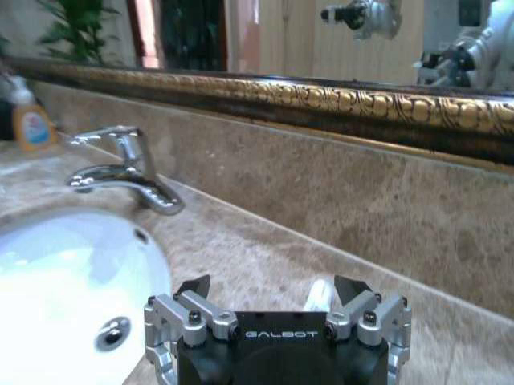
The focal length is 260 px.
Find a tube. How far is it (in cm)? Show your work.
Position in the image: (320, 294)
Edge pixels: (309, 292), (334, 301)
Size in pixels = √((334 - 309)² + (301 - 292)²) = 27 px
Actual size ≈ 3.1 cm
Distance from the camera = focal length · actual size / size in pixels = 260 · 3.1 / 27 = 29.9 cm
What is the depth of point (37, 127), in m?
0.744
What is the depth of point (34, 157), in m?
0.688
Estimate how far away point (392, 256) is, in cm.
33.9
